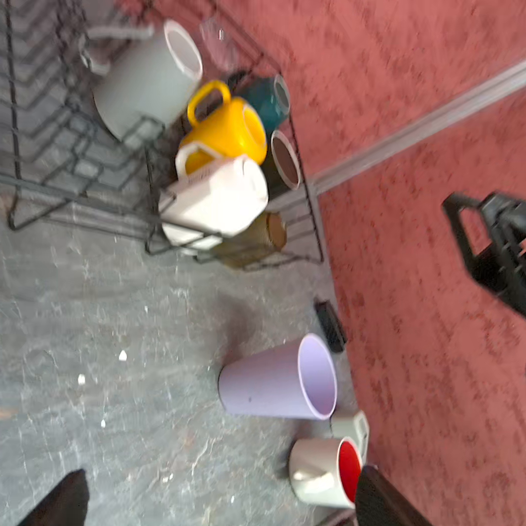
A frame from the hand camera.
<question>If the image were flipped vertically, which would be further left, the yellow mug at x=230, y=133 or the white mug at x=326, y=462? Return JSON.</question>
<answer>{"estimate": "the yellow mug"}</answer>
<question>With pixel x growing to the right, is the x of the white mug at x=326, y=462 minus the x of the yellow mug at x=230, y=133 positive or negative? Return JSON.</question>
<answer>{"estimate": "positive"}</answer>
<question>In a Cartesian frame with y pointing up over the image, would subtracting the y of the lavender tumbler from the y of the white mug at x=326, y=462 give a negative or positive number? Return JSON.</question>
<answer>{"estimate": "negative"}</answer>
